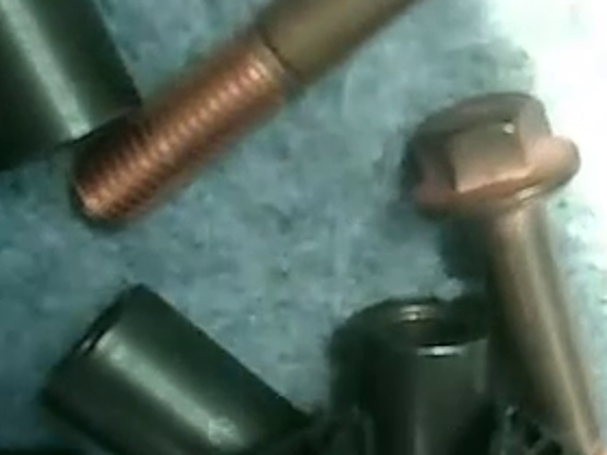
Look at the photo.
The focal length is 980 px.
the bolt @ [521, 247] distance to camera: 11.1 cm
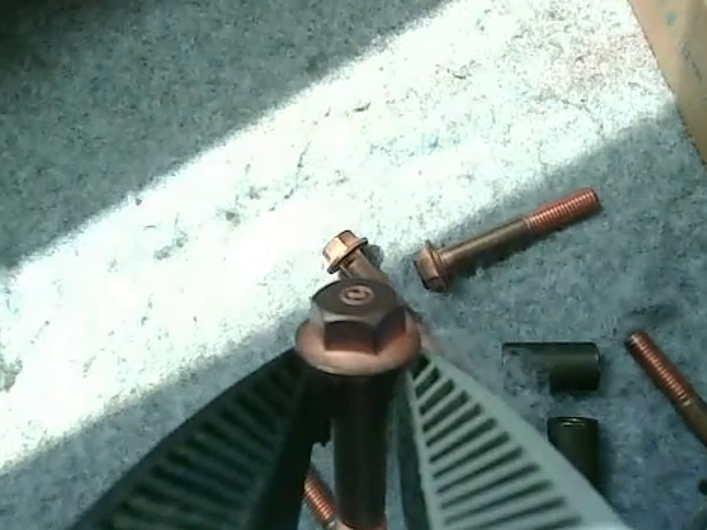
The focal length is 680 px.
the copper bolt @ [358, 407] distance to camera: 11.6 cm
